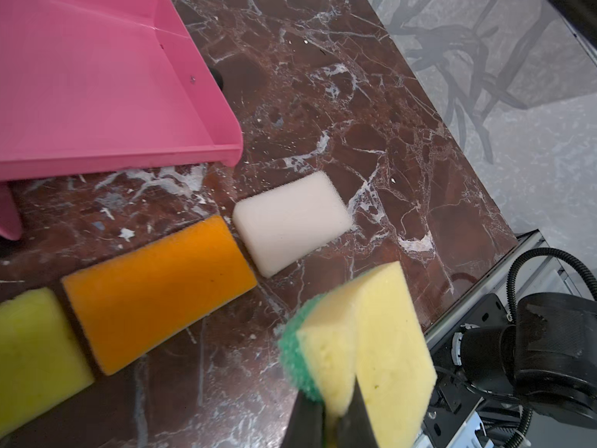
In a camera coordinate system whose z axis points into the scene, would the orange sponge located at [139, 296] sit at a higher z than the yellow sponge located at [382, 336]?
yes

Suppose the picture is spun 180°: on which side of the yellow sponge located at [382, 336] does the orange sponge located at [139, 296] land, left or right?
right

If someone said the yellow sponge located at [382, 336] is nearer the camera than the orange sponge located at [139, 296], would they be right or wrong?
right

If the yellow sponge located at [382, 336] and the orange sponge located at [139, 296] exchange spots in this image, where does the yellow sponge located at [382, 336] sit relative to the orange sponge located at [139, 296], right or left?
left

